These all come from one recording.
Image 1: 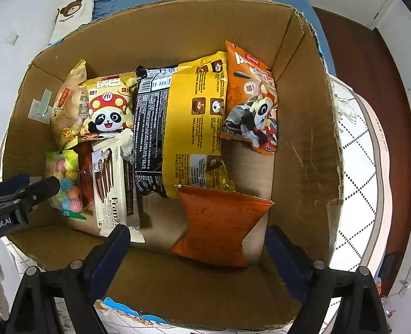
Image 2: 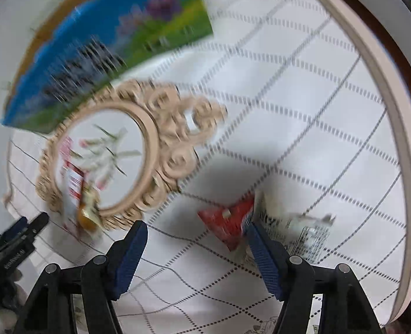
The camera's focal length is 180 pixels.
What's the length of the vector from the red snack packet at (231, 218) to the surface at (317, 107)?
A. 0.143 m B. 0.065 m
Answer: A. 0.143 m
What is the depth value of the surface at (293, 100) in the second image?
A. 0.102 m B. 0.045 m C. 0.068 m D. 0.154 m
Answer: D. 0.154 m
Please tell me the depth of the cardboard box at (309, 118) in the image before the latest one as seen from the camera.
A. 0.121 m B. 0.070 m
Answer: A. 0.121 m
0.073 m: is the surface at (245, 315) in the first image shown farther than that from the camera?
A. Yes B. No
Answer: A. Yes
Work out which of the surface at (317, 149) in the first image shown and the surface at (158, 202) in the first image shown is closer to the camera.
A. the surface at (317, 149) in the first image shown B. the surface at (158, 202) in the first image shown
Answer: A. the surface at (317, 149) in the first image shown
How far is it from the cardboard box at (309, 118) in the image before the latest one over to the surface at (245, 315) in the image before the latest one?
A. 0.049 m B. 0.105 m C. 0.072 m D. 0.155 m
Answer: D. 0.155 m
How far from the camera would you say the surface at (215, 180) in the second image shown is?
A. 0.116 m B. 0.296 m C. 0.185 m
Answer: C. 0.185 m
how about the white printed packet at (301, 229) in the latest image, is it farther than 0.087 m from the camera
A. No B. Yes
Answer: B. Yes
